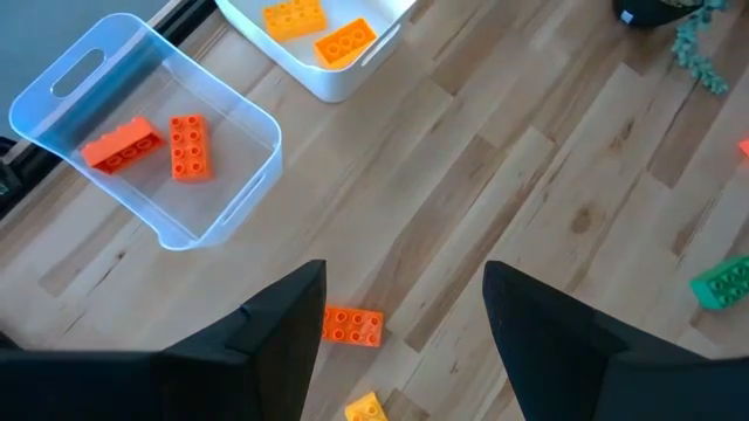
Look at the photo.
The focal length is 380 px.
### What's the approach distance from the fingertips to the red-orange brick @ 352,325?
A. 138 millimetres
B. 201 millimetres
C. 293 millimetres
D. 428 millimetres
B

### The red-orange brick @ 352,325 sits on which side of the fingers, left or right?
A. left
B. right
A

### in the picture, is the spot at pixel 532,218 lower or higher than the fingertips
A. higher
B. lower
A

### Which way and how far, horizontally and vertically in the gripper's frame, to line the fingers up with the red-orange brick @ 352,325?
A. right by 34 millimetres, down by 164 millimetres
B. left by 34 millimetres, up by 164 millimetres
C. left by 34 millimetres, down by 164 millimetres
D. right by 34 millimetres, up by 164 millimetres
C

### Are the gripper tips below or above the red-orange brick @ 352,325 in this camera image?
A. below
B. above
B

